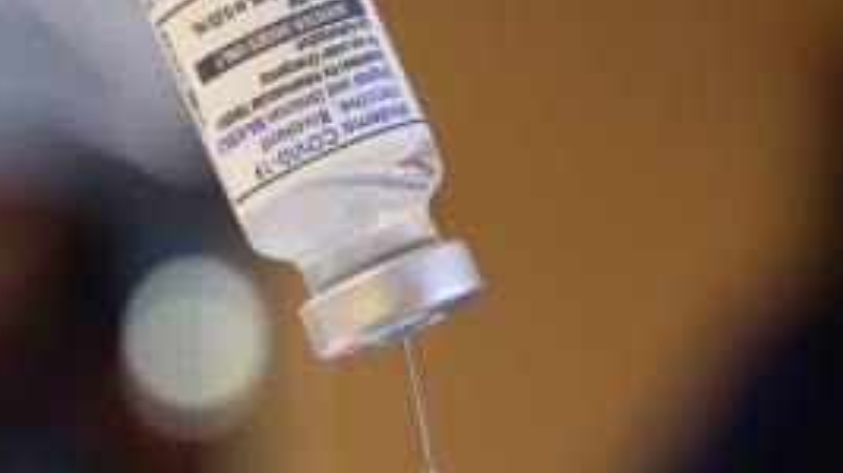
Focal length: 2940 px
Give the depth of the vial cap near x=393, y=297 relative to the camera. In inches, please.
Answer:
12.9 in
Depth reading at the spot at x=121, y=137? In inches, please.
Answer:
15.5 in
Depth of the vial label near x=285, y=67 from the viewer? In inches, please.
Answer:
12.9 in
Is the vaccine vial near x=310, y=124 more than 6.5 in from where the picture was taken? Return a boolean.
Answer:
True
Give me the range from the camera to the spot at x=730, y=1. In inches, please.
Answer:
15.4 in
